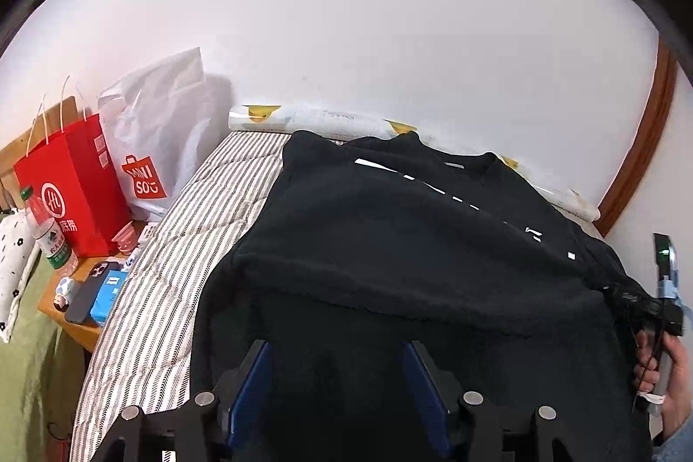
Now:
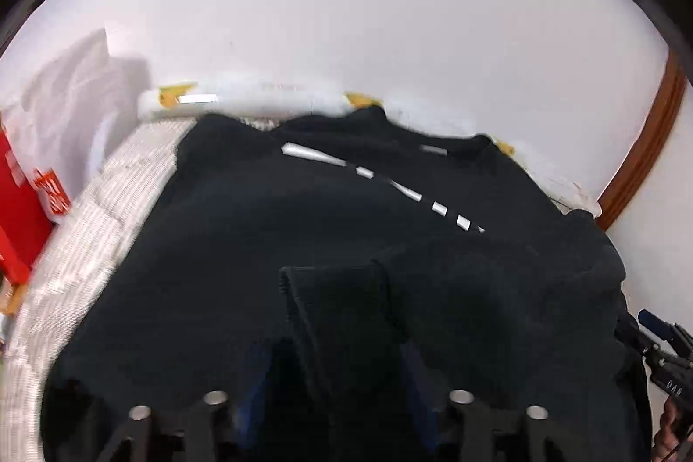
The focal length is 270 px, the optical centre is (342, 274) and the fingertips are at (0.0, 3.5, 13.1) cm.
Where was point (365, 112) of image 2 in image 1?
[405, 136]
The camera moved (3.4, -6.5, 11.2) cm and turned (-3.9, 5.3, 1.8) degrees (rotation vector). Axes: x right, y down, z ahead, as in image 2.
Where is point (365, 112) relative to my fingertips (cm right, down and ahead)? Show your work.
Same point in image 1: (405, 136)
Lens distortion: too large to triangulate
Estimated depth ≈ 25.3 cm
Right of the camera ≈ 2.4 cm
Down from the camera ≈ -17.5 cm
Offset = (right, down, depth) - fingertips = (2.4, -17.5, 25.3) - (0.0, 3.5, 13.1) = (2.4, -21.0, 12.2) cm
Between the fingers? no
